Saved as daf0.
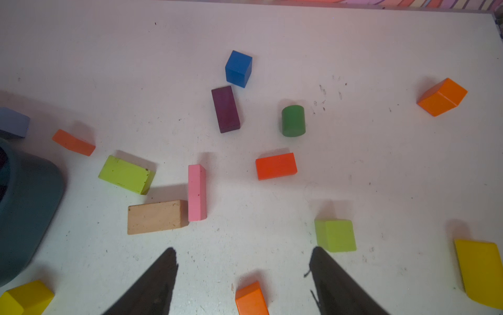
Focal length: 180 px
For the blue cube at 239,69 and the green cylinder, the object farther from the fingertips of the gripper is the blue cube.
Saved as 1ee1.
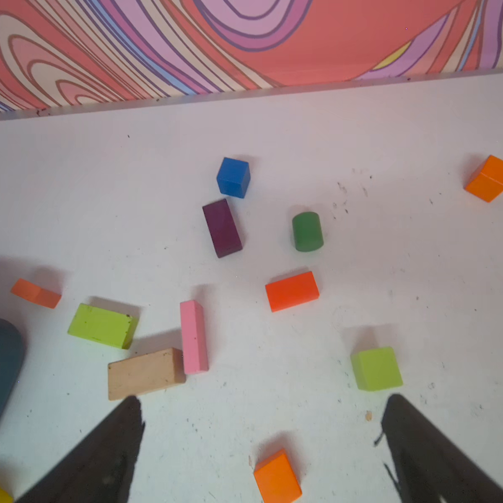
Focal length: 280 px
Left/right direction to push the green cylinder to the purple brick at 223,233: left.
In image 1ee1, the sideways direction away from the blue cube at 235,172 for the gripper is right.
